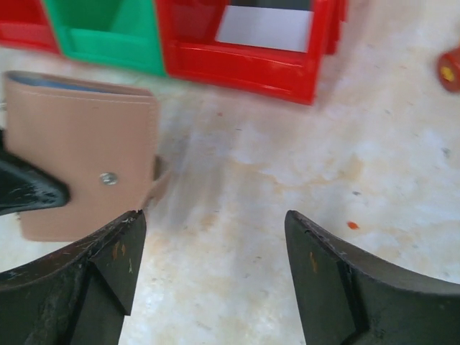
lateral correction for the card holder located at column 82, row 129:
Left: 7 cm
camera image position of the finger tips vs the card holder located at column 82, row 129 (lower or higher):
Lower
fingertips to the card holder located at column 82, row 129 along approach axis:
4 cm
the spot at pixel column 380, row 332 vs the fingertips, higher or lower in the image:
Lower
